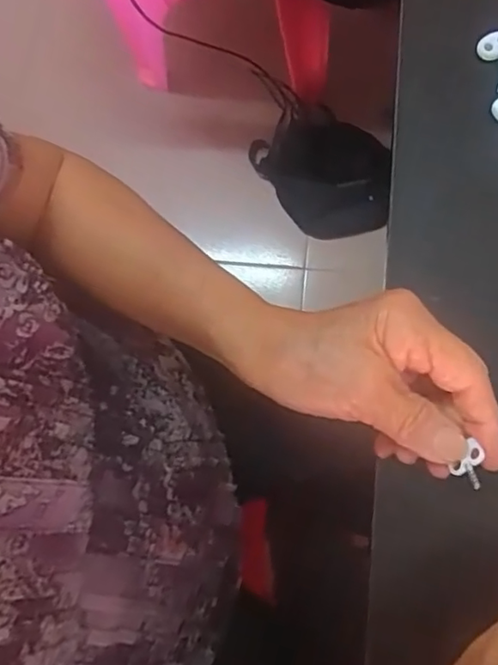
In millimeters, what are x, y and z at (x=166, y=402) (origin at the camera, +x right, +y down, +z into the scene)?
(-50, 42, 401)

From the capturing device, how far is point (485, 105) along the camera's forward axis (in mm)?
318

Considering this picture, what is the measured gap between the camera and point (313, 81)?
1.011 meters

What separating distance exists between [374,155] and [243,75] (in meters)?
0.296

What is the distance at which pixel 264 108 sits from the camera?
1.124m

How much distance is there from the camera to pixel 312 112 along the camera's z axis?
1.089 metres

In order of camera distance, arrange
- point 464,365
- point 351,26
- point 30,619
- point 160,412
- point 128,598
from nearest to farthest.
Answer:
point 464,365 < point 30,619 < point 128,598 < point 160,412 < point 351,26

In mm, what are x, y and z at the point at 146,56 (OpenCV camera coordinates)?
(-196, -541, 1106)

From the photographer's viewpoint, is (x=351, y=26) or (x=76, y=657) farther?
(x=351, y=26)

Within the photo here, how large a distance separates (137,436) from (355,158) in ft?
2.828

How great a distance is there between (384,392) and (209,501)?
203 mm

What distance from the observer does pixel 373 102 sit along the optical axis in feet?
3.253

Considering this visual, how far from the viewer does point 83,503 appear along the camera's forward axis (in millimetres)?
303

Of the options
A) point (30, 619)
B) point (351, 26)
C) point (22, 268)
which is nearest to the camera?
point (30, 619)

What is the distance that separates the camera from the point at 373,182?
1060 mm

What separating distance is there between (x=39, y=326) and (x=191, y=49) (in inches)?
36.04

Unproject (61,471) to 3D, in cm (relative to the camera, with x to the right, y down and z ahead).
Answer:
(-8.4, 6.1, 29.9)

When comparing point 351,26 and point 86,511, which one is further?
point 351,26

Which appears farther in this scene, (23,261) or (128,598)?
(128,598)

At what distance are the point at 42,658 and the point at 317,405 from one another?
0.511 ft

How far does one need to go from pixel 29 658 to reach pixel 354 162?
38.14 inches

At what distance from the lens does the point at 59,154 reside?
14.58 inches

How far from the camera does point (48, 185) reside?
357mm
